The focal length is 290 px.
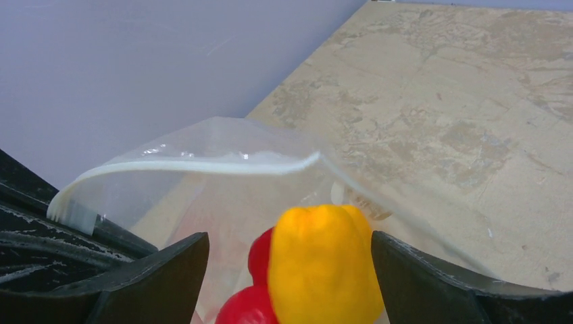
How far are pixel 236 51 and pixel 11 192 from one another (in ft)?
1.557

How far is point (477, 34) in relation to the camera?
424 mm

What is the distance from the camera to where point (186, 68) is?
0.476 meters

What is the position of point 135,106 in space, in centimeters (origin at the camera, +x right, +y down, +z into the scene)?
(-24.4, -9.2, 45.5)

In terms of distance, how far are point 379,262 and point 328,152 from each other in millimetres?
290

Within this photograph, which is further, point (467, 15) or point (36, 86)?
point (467, 15)

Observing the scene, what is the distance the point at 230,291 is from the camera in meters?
0.353

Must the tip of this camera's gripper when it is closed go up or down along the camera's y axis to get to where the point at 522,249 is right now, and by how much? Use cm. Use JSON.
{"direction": "down", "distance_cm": 3.8}

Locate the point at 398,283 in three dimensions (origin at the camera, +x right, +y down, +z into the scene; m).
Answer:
(0.040, 0.044, 0.109)

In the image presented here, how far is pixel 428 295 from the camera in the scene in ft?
0.279

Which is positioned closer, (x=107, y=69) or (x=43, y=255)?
(x=43, y=255)

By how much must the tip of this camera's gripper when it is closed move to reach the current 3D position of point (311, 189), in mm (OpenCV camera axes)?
(28, -4, 246)

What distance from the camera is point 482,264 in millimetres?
261

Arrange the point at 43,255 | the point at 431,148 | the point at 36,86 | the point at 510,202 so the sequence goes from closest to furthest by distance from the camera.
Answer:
the point at 43,255 < the point at 510,202 < the point at 431,148 < the point at 36,86

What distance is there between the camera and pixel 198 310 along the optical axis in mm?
355

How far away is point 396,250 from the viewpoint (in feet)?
0.365

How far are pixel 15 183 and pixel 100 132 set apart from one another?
1.350ft

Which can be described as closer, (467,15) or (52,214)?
(52,214)

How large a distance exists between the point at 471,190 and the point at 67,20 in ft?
1.700

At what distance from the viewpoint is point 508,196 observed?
283 millimetres

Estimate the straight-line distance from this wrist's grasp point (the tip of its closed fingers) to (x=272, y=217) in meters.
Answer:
0.248

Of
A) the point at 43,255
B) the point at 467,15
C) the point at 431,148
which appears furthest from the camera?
the point at 467,15

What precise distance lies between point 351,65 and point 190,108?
0.950ft

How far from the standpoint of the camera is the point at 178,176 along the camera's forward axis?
53.4 centimetres

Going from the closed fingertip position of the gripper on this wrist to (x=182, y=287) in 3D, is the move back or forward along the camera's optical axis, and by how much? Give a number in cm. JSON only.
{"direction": "back", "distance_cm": 3.6}

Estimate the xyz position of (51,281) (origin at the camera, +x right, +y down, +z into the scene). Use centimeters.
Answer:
(-8.0, 3.8, 9.6)

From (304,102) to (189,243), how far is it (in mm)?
414
